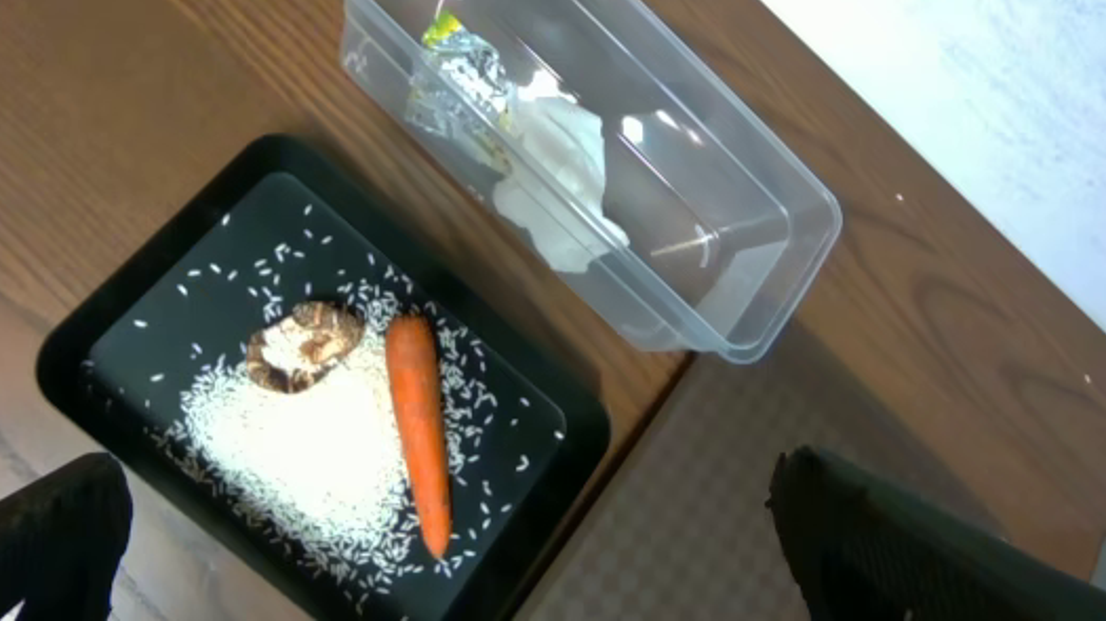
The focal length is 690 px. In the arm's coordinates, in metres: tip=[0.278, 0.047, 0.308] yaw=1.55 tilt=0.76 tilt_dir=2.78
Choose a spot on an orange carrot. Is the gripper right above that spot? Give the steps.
Orange carrot: pixel (413, 367)
Going straight down, the gripper lands at: (284, 432)
Offset right in the image ~ 0.067 m
Offset up in the image ~ 0.037 m
Image right, in the arm's axes = (cos(yaw), sin(yaw)) = (cos(1.55), sin(1.55)) = (0.021, 1.000)
Image up, in the arm's axes = (-sin(yaw), cos(yaw)) = (-1.000, 0.021)
Move = offset right * image right + offset up * image up = 0.067 * (0.021, 1.000) + 0.037 * (-1.000, 0.021) = (-0.036, 0.068) m
Target = tip + move = (0.278, 0.047) + (-0.036, 0.068) = (0.242, 0.115) m
Length of the move = sqrt((-0.036)**2 + 0.068**2) = 0.077 m
Lined up (within 0.02 m)? 0.077 >= 0.02, so no
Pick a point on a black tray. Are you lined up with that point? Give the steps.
Black tray: pixel (283, 192)
Going straight down, the gripper lands at: (284, 432)
Offset right in the image ~ -0.010 m
Offset up in the image ~ 0.142 m
Image right, in the arm's axes = (cos(yaw), sin(yaw)) = (cos(1.55), sin(1.55)) = (0.021, 1.000)
Image up, in the arm's axes = (-sin(yaw), cos(yaw)) = (-1.000, 0.021)
Move = offset right * image right + offset up * image up = -0.010 * (0.021, 1.000) + 0.142 * (-1.000, 0.021) = (-0.142, -0.007) m
Target = tip + move = (0.278, 0.047) + (-0.142, -0.007) = (0.136, 0.040) m
Length of the move = sqrt((-0.142)**2 + (-0.007)**2) = 0.142 m
Lined up (within 0.02 m)? 0.142 >= 0.02, so no
